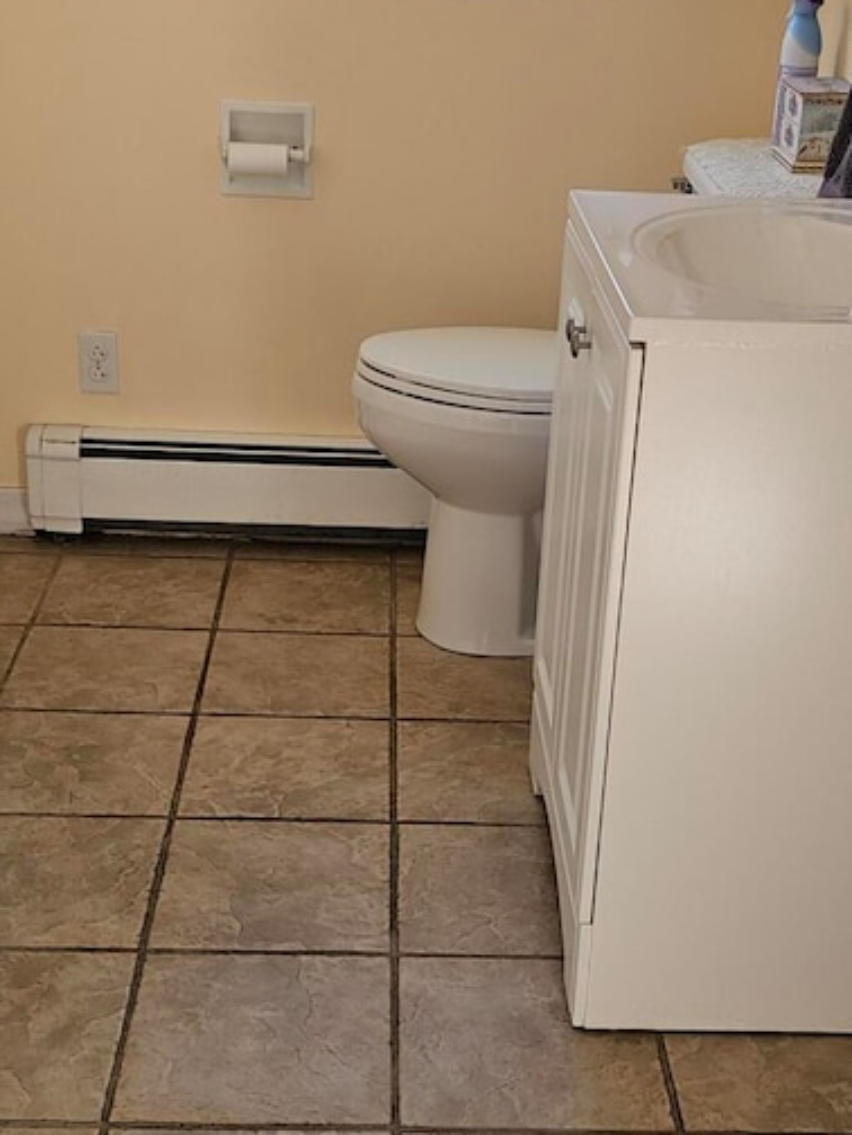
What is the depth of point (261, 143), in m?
3.252
